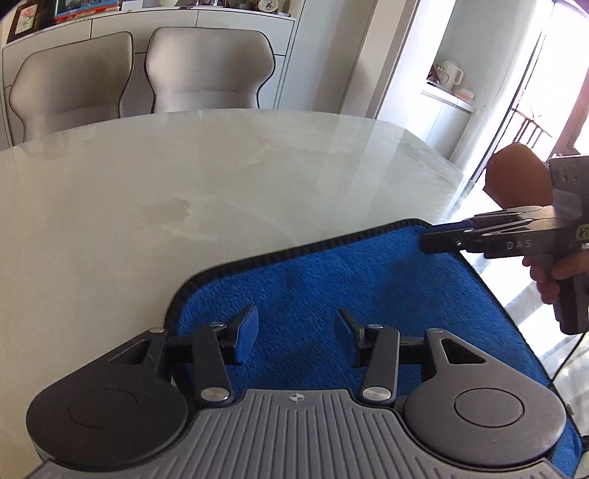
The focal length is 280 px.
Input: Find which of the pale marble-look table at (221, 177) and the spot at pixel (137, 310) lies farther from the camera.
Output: the pale marble-look table at (221, 177)
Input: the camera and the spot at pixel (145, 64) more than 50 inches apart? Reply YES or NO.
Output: NO
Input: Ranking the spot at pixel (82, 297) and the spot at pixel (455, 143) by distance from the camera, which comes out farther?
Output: the spot at pixel (455, 143)
